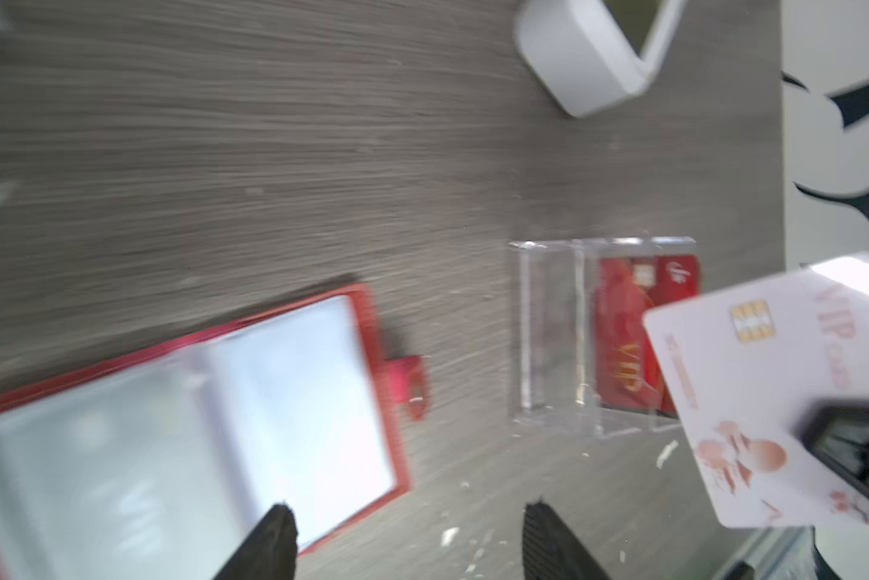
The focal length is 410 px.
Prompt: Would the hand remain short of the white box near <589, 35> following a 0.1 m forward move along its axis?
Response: yes

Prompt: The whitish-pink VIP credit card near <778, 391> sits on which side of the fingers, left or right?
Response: right

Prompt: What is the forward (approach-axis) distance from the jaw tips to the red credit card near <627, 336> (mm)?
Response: about 139 mm

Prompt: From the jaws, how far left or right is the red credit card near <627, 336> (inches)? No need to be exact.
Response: 5 in to the right

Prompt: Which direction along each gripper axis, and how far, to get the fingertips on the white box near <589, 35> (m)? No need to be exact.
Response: 0.10 m to the right, then 0.11 m up, then 0.18 m forward

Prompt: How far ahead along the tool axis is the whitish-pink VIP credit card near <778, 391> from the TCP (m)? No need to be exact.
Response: about 0.04 m

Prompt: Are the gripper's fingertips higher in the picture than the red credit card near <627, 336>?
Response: no

